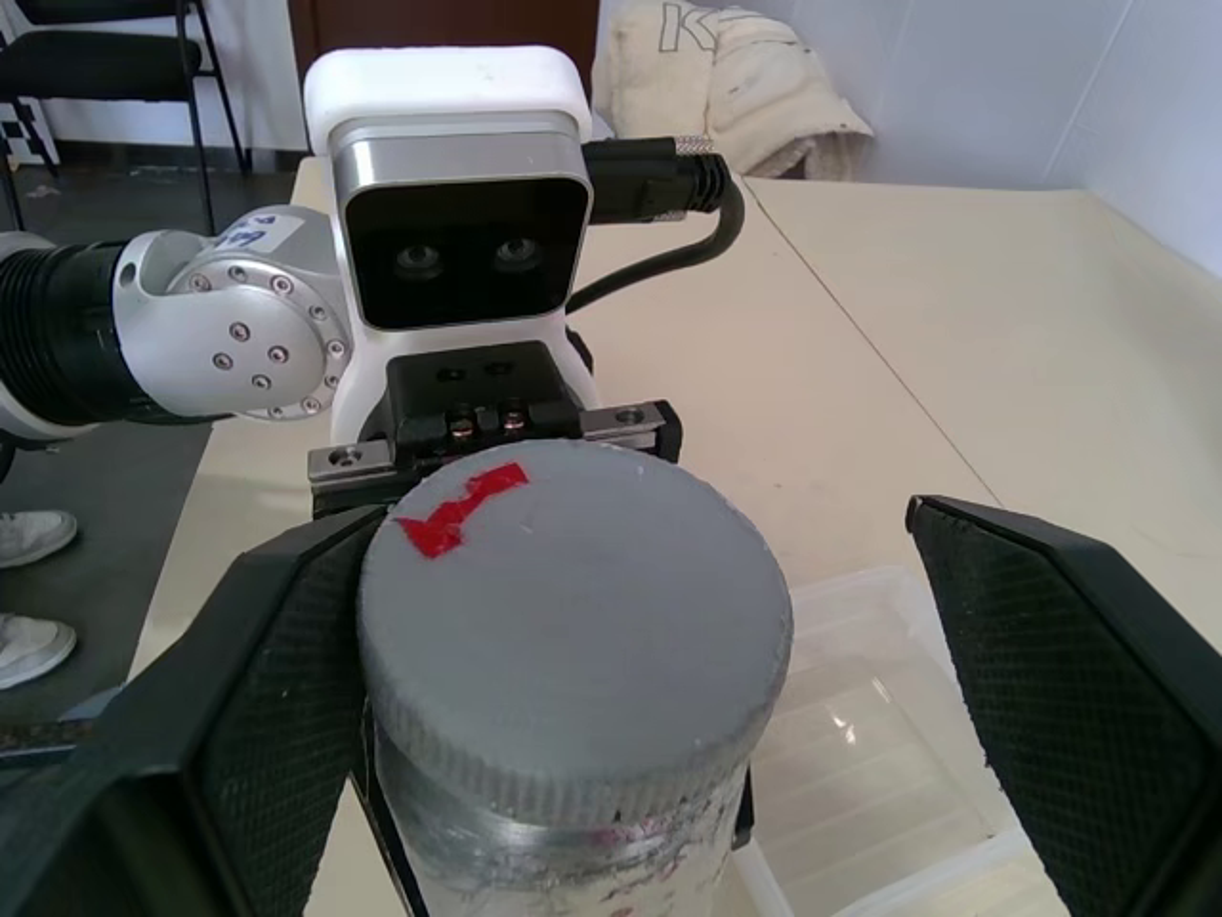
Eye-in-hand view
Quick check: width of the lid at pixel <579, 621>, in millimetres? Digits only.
45
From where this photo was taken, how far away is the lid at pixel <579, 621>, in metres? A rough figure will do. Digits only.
0.08
